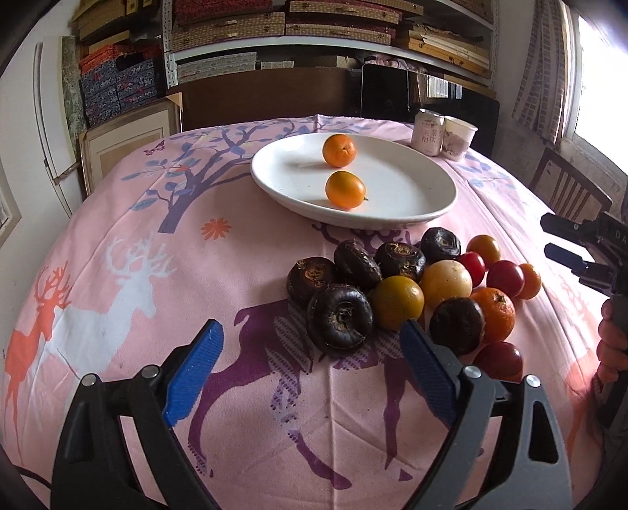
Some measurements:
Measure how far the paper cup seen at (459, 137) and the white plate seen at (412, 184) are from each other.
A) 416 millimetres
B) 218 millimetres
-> B)
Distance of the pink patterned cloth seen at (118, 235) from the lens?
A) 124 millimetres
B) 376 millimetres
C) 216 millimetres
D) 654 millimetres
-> C)
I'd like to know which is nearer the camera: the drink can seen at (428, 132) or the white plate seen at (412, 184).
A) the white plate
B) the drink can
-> A)
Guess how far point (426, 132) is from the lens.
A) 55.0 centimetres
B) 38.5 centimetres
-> B)
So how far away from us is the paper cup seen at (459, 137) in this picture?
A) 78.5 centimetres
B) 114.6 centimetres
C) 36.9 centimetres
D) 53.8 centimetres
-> C)
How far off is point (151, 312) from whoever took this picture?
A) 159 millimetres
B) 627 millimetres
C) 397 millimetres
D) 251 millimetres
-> A)
